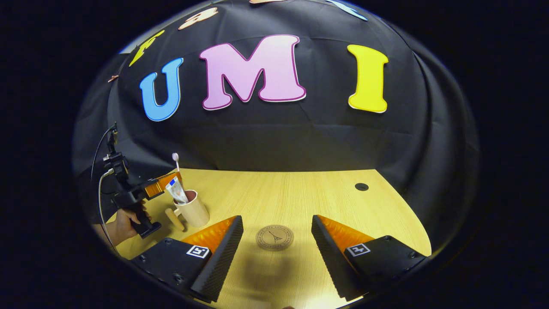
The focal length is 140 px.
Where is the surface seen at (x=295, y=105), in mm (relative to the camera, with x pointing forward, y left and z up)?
(422, -69, 199)

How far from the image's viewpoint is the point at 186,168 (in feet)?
2.196

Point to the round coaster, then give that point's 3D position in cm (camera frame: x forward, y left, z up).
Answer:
(274, 237), at (27.6, 0.0, -21.0)

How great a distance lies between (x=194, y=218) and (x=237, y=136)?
1.187ft

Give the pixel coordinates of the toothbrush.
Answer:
(176, 159)

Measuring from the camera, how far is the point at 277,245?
252 mm

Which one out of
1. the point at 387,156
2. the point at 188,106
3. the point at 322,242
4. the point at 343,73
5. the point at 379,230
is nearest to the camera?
the point at 322,242

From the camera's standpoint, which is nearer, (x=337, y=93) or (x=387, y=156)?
(x=337, y=93)

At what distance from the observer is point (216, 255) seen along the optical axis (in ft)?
0.220

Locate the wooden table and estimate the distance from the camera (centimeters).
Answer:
(300,193), 45.3 centimeters

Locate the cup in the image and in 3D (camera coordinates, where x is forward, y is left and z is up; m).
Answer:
[194, 209], at (0.283, 0.203, -0.145)

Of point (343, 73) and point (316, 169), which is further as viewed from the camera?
point (316, 169)

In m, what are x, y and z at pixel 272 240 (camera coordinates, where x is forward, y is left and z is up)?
(0.269, 0.006, -0.214)

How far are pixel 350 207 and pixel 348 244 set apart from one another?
337 mm

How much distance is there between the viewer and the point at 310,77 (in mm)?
364

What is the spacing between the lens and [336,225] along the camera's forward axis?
0.355ft

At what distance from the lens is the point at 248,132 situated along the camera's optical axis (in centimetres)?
49.8

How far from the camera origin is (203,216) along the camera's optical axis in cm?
31.0

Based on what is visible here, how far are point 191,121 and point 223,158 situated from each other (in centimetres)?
23.3

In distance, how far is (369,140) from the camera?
46.0 cm

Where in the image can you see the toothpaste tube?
(176, 190)

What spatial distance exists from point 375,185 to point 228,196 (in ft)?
1.809
